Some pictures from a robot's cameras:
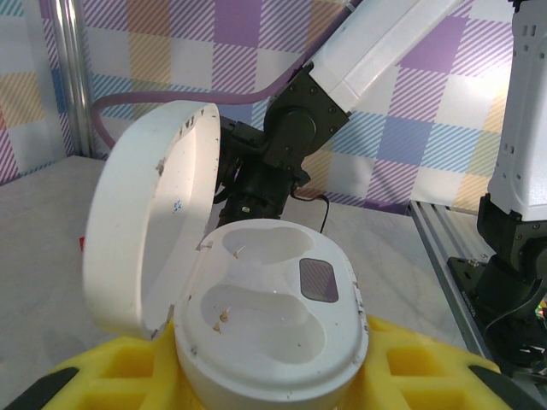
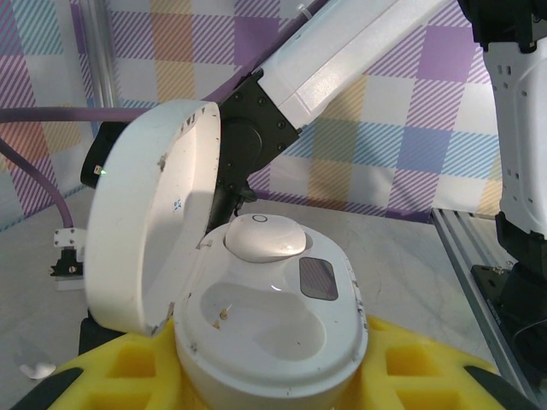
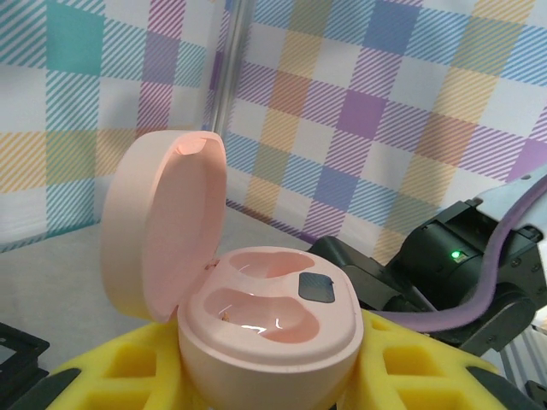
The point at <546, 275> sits 0.204 metres from the camera.
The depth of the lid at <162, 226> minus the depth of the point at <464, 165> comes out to -0.588 metres.
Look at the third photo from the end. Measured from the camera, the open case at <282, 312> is 0.072 metres away.
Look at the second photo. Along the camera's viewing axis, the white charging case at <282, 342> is 0.068 metres out.
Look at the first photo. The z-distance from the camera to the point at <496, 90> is 0.593 metres.
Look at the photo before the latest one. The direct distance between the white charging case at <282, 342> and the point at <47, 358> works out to 0.366 metres.
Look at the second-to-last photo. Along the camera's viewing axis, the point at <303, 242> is 0.091 metres out.
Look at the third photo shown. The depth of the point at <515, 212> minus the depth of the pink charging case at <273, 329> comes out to 0.144 metres.
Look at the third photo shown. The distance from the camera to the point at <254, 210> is 0.897 metres.
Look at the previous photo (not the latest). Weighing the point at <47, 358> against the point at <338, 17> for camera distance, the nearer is the point at <338, 17>.
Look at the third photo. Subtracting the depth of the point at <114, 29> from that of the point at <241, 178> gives 0.360 metres.
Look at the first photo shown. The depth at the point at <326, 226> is 0.562 metres.
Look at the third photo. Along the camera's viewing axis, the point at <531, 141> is 0.612 metres out.
